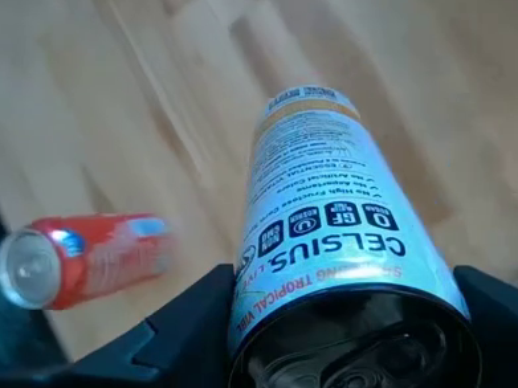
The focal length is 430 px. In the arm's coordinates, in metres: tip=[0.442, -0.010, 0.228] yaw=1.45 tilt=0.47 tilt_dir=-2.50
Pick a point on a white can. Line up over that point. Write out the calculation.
White can: pixel (350, 306)
Going straight down, the gripper lands at: (356, 283)
Gap right in the picture ≈ 0.006 m
Gap up in the picture ≈ 0.001 m
Picture right, in the arm's axes = (cos(yaw), sin(yaw)) = (cos(1.45), sin(1.45)) = (0.121, 0.993)
Picture up, in the arm's axes = (-sin(yaw), cos(yaw)) = (-0.993, 0.121)
Move = gap right × picture right + gap up × picture up = 0.006 × (0.121, 0.993) + 0.001 × (-0.993, 0.121) = (0.000, 0.006) m
New position = tip + move = (0.442, -0.010) + (0.000, 0.006) = (0.442, -0.004) m
Length of the move = √(0.000² + 0.006²) = 0.006 m
Lined up before moving (within 0.02 m)? 0.006 < 0.02, so yes
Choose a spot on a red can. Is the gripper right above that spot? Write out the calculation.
Red can: pixel (73, 257)
Going straight down, the gripper lands at: (356, 283)
Gap right in the picture ≈ -0.222 m
Gap up in the picture ≈ -0.019 m, after correcting for the viewing angle (in raw pixels, the point is above the landing spot)
Picture right, in the arm's axes = (cos(yaw), sin(yaw)) = (cos(1.45), sin(1.45)) = (0.121, 0.993)
Picture up, in the arm's axes = (-sin(yaw), cos(yaw)) = (-0.993, 0.121)
Move = gap right × picture right + gap up × picture up = -0.222 × (0.121, 0.993) + (-0.019) × (-0.993, 0.121) = (-0.008, -0.223) m
New position = tip + move = (0.442, -0.010) + (-0.008, -0.223) = (0.434, -0.233) m
Length of the move = √((-0.008)² + (-0.223)²) = 0.223 m
Lined up (within 0.02 m)? 0.223 ≥ 0.02, so no
